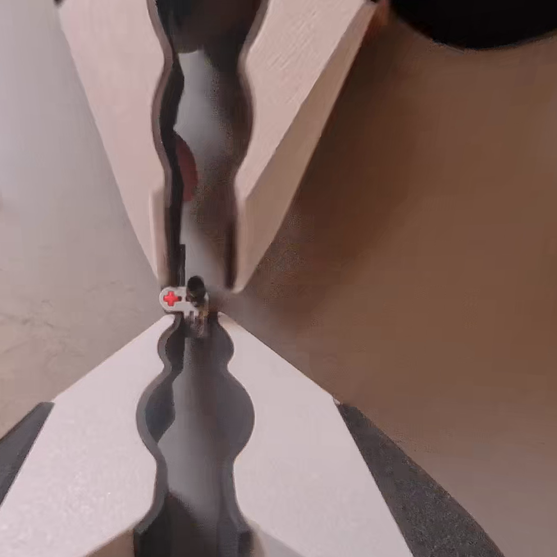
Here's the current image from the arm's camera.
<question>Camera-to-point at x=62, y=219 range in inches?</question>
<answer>approximately 6.1 inches</answer>
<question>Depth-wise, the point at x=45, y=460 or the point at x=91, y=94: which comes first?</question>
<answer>the point at x=45, y=460</answer>
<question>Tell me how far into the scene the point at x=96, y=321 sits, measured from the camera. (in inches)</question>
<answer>approximately 5.8 inches</answer>
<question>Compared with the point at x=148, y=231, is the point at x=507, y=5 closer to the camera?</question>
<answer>nope</answer>
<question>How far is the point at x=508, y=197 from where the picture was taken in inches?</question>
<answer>approximately 8.7 inches</answer>
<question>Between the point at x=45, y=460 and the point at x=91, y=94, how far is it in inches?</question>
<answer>approximately 3.2 inches</answer>
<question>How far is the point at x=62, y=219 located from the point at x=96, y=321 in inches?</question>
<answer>approximately 1.5 inches</answer>
